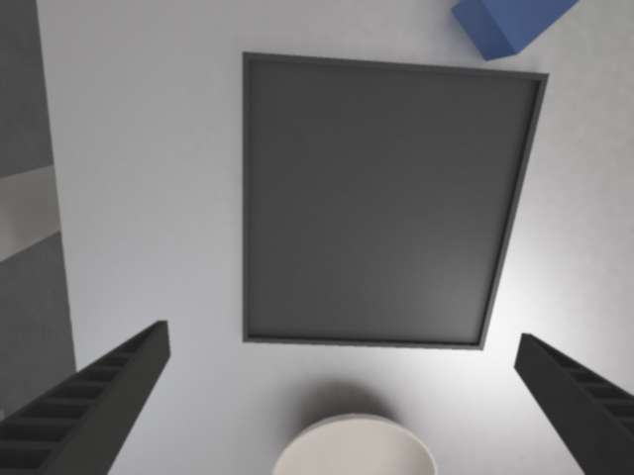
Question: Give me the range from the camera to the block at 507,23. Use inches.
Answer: 11.3 inches

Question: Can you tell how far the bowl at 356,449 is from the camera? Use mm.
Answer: 485 millimeters

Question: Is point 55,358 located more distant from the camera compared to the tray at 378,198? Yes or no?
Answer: Yes

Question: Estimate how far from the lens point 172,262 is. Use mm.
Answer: 400 millimeters

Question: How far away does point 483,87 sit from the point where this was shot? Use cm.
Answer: 35.1 centimeters

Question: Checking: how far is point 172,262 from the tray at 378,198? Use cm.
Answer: 21.8 centimeters

